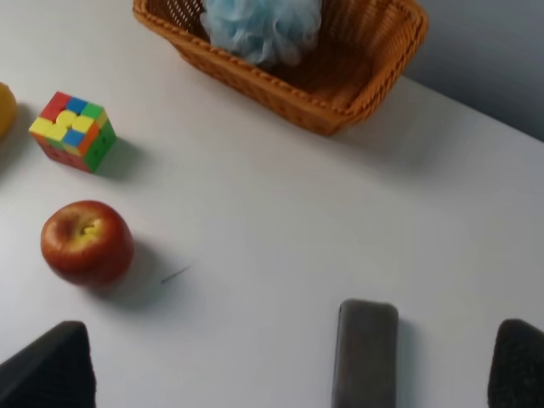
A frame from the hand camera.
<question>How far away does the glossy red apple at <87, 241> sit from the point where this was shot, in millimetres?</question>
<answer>Around 445 millimetres.</answer>
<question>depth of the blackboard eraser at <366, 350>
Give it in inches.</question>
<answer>Estimated at 17.7 inches.</answer>
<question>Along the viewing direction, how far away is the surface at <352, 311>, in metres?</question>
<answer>That's 0.465 metres.</answer>
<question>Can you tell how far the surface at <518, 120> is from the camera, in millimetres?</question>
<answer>657 millimetres.</answer>
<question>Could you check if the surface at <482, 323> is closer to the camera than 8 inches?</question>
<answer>No.</answer>
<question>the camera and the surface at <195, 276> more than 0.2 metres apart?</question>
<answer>Yes.</answer>
